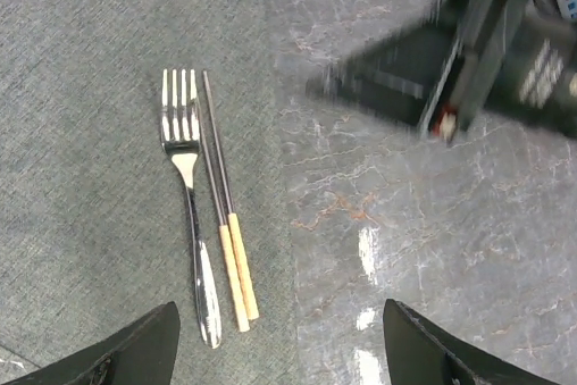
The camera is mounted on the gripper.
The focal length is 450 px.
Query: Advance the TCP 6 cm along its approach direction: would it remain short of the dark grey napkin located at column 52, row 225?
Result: yes
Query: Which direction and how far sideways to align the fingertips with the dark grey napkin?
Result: 14.6 cm left
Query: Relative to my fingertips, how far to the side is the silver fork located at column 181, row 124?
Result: 7.1 cm left
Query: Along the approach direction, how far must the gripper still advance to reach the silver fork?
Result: 19.0 cm
